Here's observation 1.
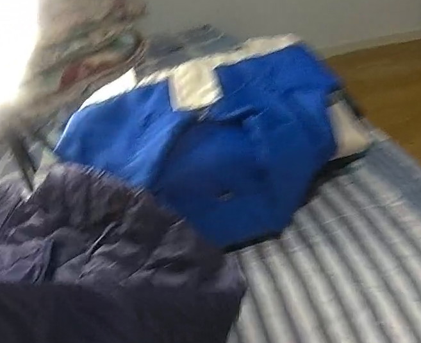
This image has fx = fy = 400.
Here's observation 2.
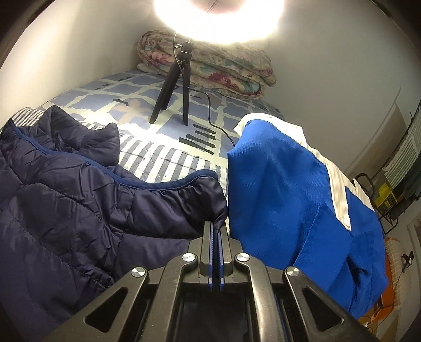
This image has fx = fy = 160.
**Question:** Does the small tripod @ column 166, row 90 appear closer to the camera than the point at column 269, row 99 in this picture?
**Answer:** Yes.

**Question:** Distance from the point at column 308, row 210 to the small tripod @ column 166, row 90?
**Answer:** Taking depth into account, the small tripod @ column 166, row 90 and the point at column 308, row 210 are 14.1 in apart.

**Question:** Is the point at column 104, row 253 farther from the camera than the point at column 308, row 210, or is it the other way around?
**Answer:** When the point at column 104, row 253 and the point at column 308, row 210 are compared by camera distance, the farther is the point at column 308, row 210.

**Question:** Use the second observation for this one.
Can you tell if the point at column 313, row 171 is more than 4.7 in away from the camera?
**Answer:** Yes.

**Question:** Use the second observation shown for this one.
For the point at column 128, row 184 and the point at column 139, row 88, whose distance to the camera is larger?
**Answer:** As for the point at column 128, row 184 and the point at column 139, row 88, the farther away is the point at column 139, row 88.

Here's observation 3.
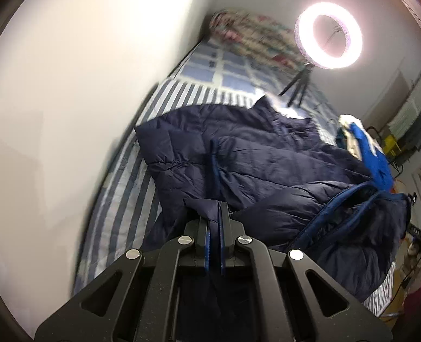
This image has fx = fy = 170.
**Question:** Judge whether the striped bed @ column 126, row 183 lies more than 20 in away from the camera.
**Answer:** No.

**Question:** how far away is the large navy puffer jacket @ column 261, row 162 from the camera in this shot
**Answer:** Relative to the camera, the large navy puffer jacket @ column 261, row 162 sits at a depth of 10.8 in.

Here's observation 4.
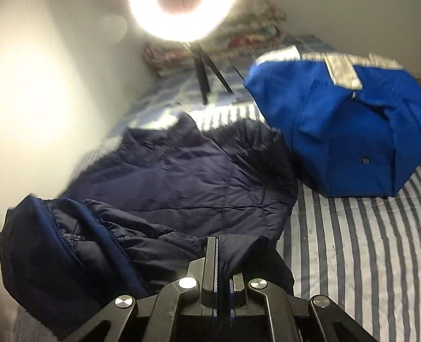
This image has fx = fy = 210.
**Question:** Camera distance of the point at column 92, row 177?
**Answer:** The point at column 92, row 177 is at a depth of 17.3 in.

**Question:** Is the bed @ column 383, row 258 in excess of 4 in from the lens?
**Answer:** Yes.

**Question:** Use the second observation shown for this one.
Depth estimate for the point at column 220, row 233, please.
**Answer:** The estimated depth of the point at column 220, row 233 from the camera is 4.1 in.

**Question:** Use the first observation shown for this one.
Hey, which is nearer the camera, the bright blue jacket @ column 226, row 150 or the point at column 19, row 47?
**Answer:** Of the bright blue jacket @ column 226, row 150 and the point at column 19, row 47, the lower depth value goes to the bright blue jacket @ column 226, row 150.

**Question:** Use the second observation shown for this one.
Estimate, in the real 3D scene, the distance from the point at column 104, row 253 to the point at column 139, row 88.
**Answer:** The point at column 139, row 88 lies at a distance from the point at column 104, row 253 of about 20.8 in.

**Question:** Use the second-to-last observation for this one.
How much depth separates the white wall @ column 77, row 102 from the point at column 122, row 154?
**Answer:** Measured from the camera, the point at column 122, row 154 sits behind the white wall @ column 77, row 102 by 5.3 in.

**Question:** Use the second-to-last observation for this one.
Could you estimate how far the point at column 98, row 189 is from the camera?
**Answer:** The distance from the camera to the point at column 98, row 189 comes out to 7.8 in.

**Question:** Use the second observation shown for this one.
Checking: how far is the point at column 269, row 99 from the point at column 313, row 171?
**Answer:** Going straight from the point at column 269, row 99 to the point at column 313, row 171 covers 47.3 in.

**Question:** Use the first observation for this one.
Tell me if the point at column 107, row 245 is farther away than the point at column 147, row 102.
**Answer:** No.

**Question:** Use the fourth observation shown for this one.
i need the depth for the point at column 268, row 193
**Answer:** The distance from the camera to the point at column 268, row 193 comes out to 9.9 in.

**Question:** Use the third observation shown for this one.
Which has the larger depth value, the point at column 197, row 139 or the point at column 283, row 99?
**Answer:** Comparing how far the point at column 197, row 139 and the point at column 283, row 99 are from the camera, the farther is the point at column 283, row 99.

